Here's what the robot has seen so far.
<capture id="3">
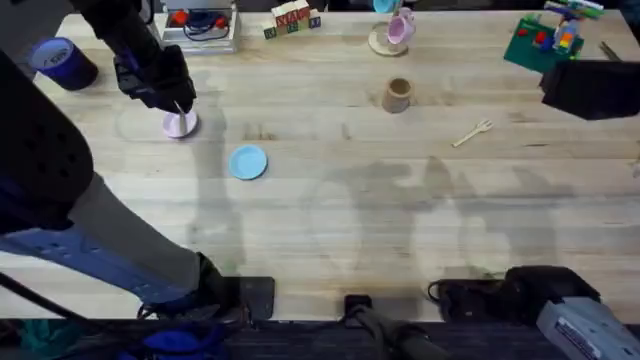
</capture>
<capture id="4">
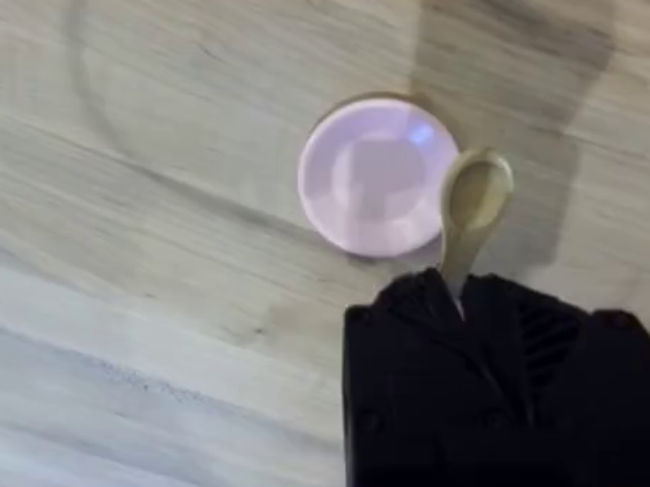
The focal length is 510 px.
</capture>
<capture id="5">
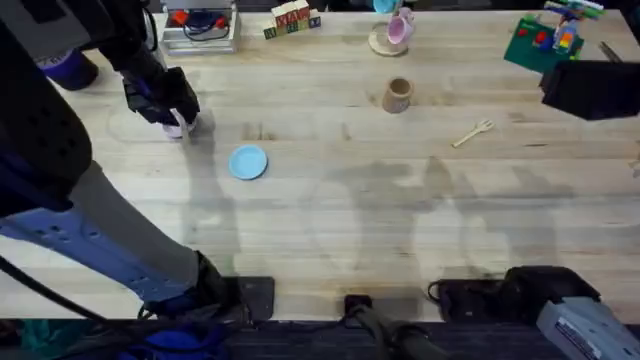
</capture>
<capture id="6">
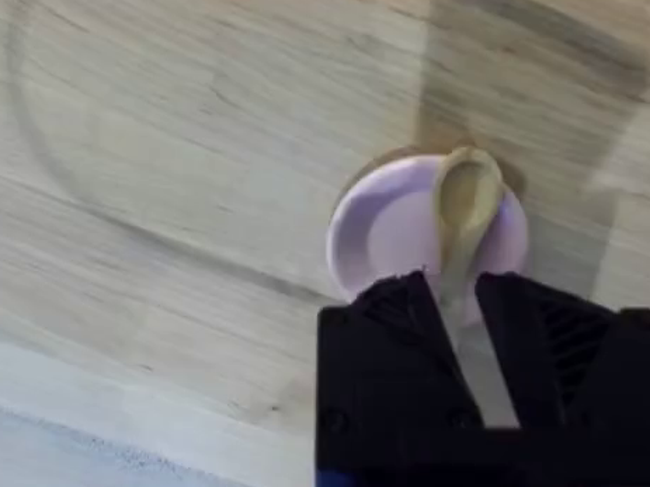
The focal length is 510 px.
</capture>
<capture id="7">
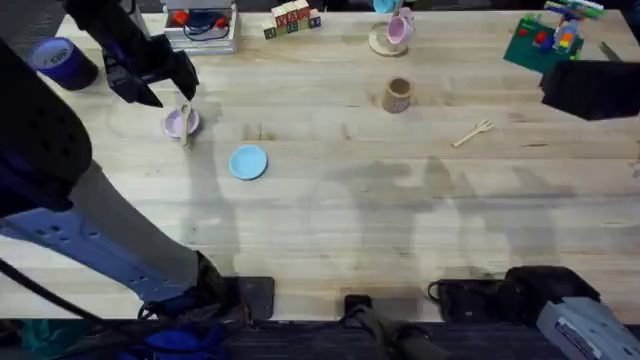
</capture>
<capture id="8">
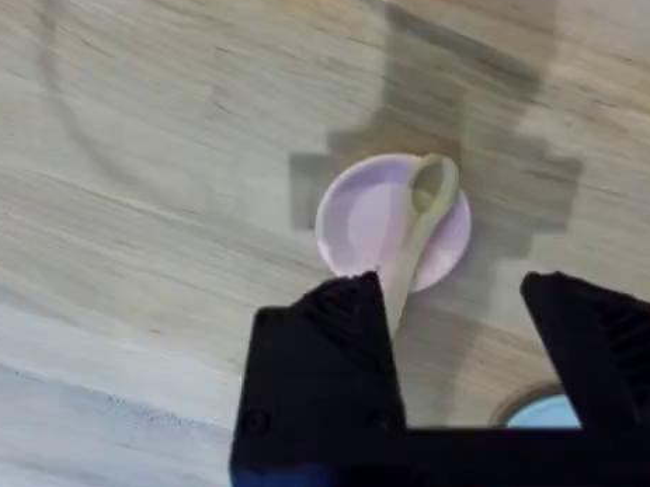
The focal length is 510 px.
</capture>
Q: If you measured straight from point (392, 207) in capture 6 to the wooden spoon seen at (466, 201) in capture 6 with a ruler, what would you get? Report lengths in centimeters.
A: 3.0
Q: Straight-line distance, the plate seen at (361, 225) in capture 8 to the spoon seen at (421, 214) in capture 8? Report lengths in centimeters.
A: 3.3
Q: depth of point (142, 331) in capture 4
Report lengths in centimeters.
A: 31.7
